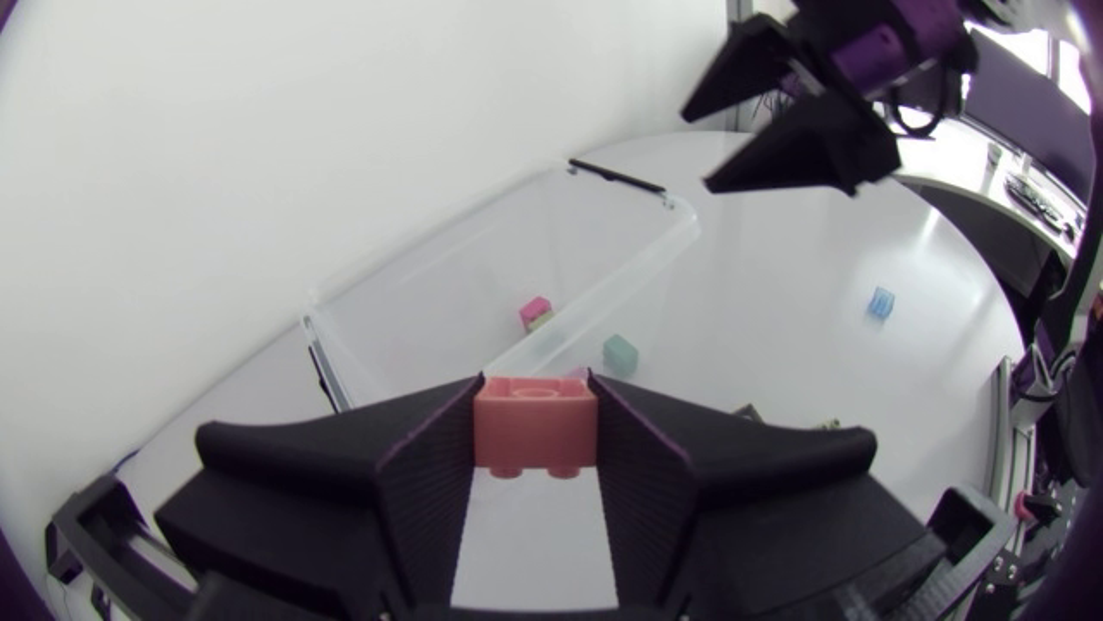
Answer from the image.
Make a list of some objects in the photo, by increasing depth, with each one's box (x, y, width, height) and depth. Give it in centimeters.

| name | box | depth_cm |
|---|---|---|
| pink toy block | [474, 378, 124, 100] | 9.1 |
| clear plastic container | [303, 162, 397, 247] | 43.2 |
| pink toy block | [519, 297, 33, 34] | 43.4 |

